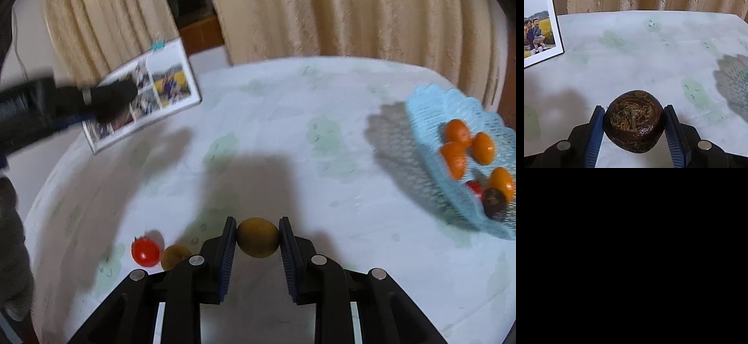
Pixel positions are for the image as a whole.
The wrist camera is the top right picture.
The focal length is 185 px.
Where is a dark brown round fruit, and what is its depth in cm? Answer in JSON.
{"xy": [634, 129], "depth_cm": 10.2}
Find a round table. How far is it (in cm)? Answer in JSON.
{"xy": [636, 45], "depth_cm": 37.8}
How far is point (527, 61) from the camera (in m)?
0.293
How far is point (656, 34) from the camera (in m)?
0.419
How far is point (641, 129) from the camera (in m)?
0.102
